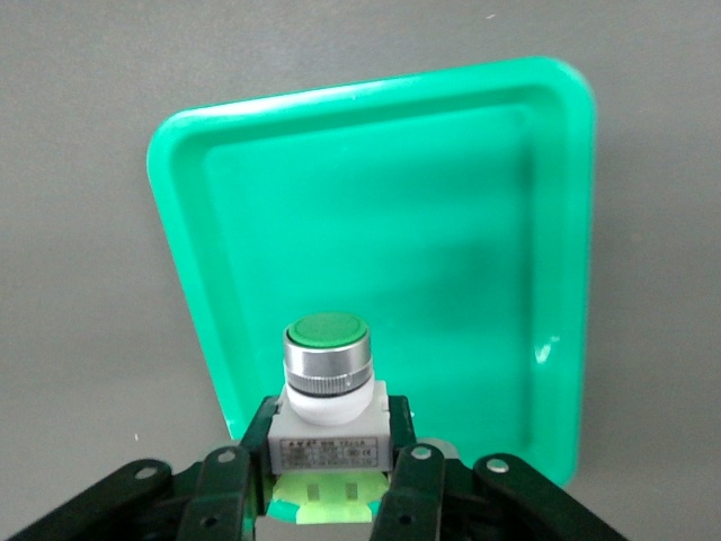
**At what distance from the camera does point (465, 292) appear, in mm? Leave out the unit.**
315

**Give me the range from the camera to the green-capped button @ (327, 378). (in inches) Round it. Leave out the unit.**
5

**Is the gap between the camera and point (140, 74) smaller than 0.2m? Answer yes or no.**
no

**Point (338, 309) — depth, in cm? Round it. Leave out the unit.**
32

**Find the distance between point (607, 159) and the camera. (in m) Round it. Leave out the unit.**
0.28

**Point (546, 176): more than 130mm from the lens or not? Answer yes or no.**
yes

